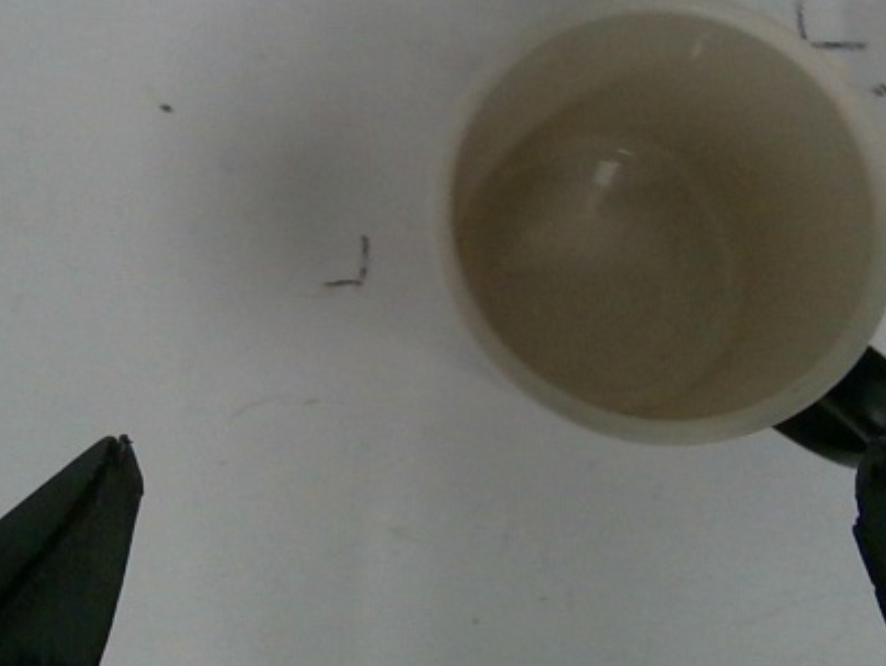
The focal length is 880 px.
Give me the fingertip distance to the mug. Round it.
Something like 18 centimeters.
